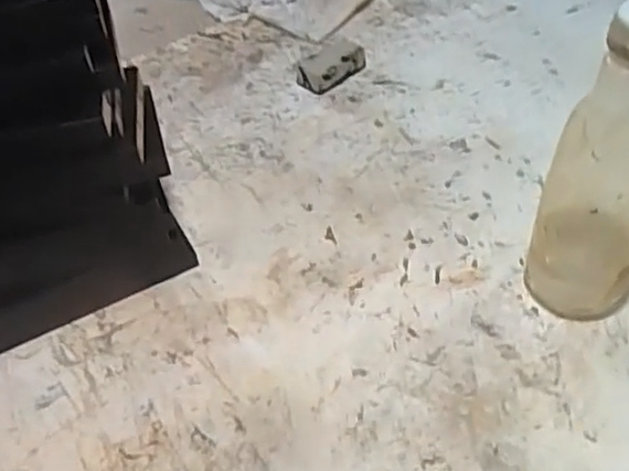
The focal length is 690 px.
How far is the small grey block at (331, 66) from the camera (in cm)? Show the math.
Edge pixels: (300, 84), (360, 45)
True span ~ 7.5 cm
Span in pixels = sqrt((360 - 300)**2 + (84 - 45)**2) = 72 px
Depth = focal length * true span / span in pixels = 690 * 7.5 / 72 = 71.9 cm
